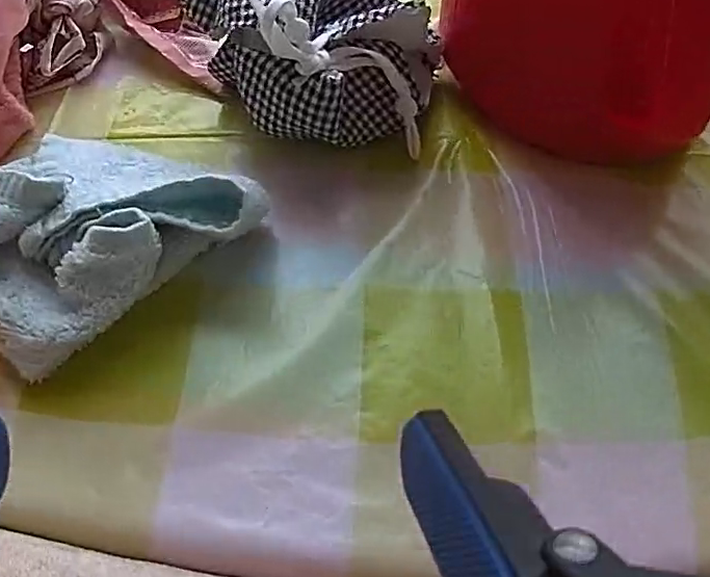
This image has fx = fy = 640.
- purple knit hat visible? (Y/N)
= N
- Checking: how far is the towel at (94, 237) from my camera right now? Answer in centimeters.
= 18.2
- Can the camera see the checked pouch right now? (Y/N)
= Y
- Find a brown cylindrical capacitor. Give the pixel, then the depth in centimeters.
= Not visible
